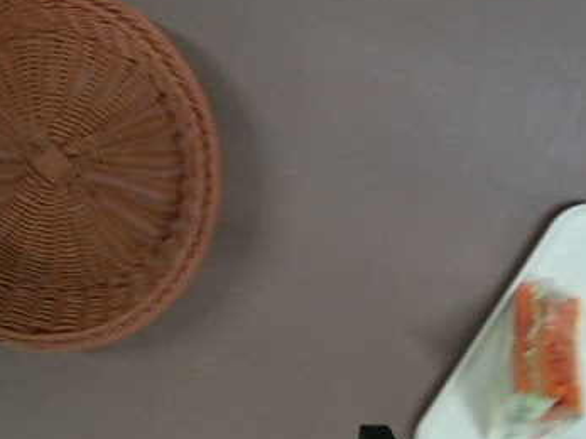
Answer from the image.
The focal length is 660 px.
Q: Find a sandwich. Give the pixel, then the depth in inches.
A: (542, 362), 20.1 inches
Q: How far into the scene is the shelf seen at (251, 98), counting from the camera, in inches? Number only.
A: Can't see any shelf.
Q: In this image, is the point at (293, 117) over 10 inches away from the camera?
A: Yes.
